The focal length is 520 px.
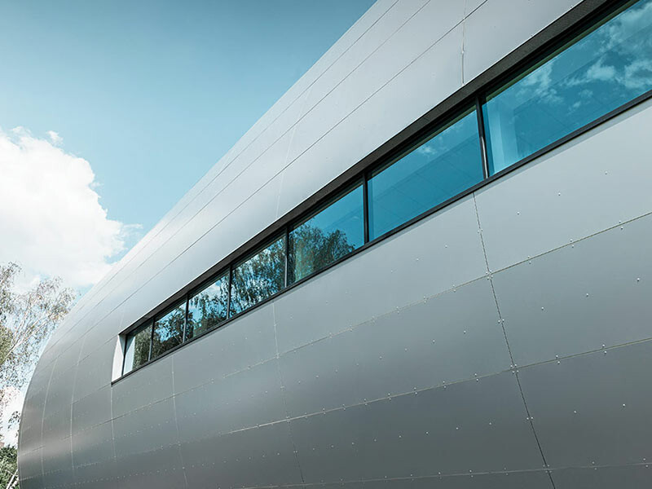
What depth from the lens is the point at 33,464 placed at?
1373 centimetres

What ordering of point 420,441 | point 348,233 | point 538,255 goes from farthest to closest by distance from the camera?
point 348,233 → point 420,441 → point 538,255

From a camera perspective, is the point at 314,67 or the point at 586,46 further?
the point at 314,67

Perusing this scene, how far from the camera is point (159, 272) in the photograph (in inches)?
358

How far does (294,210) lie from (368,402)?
98.4 inches

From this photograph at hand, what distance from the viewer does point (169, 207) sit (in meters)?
10.9

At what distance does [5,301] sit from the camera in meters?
26.2

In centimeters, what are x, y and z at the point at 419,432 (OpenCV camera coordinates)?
(69, 139, 385)

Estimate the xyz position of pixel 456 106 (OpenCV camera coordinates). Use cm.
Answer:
(111, -117, 442)

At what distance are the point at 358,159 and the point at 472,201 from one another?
5.43 ft

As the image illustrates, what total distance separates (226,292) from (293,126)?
237cm

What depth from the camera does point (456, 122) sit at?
4.44 metres

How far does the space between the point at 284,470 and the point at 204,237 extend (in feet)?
12.6

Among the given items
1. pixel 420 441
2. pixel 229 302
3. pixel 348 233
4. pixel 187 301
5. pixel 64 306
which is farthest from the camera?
pixel 64 306

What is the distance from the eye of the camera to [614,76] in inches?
133

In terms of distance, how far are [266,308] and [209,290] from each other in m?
2.00

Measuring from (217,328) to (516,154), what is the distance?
442cm

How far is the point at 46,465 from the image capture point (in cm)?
1266

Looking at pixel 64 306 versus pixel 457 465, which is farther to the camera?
pixel 64 306

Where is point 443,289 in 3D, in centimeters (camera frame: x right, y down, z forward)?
(86, 33, 379)

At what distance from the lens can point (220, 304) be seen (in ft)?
23.3

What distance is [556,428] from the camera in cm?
305

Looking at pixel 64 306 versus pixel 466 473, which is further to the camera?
pixel 64 306
